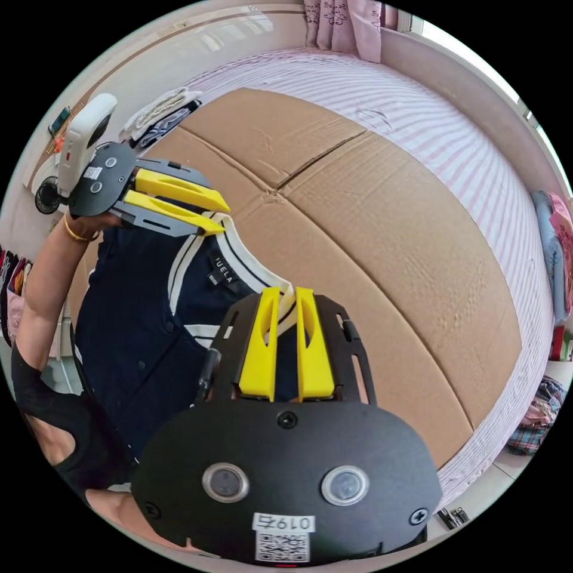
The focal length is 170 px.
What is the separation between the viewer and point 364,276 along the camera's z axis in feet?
0.790

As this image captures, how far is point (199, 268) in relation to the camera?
0.257 metres

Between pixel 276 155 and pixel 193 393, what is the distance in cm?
48.0

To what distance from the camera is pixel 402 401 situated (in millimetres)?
209

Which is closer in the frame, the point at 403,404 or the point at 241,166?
the point at 403,404

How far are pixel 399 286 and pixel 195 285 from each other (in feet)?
1.081

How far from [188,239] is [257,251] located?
133 millimetres

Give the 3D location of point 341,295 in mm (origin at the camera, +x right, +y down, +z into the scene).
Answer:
(80, 4, 242)

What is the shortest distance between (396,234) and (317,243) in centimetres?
13.9

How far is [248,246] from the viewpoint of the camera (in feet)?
0.869

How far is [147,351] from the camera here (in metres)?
0.247

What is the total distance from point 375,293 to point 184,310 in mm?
308

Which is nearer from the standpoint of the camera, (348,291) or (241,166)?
(348,291)

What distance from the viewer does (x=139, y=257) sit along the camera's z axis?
0.280m

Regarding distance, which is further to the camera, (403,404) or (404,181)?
(404,181)

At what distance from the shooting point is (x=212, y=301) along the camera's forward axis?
24.9cm

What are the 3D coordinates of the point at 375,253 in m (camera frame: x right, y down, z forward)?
(0.138, -0.060, 0.242)

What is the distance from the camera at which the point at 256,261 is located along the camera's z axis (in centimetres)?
25.4

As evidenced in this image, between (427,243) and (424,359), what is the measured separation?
7.81 inches

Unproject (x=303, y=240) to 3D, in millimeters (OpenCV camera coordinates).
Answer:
(25, -80, 257)

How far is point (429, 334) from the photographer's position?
217 millimetres
